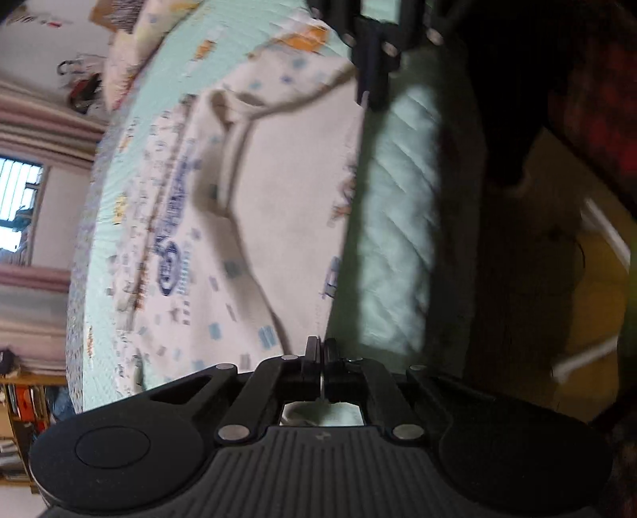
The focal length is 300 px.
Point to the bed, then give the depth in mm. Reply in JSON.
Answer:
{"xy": [397, 207], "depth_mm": 155}

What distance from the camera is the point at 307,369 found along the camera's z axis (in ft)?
0.376

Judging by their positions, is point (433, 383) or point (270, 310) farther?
point (270, 310)

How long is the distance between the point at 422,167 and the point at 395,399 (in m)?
0.126

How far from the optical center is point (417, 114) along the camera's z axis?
155mm

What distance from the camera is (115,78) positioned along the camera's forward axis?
963 millimetres

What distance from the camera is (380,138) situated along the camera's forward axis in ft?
0.540

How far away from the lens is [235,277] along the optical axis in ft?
0.670

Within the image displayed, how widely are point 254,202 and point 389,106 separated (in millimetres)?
119

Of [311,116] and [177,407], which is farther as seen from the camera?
[311,116]

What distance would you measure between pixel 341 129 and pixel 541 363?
1.957 feet

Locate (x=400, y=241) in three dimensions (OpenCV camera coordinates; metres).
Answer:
(0.041, -0.018, 0.153)

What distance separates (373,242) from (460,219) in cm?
6.6

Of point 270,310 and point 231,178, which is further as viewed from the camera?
point 231,178

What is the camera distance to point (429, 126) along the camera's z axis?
0.152 metres

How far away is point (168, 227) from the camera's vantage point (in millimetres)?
308

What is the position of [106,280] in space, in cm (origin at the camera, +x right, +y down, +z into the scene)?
(-46.3, 1.0, 51.8)

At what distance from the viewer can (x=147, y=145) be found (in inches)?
17.00
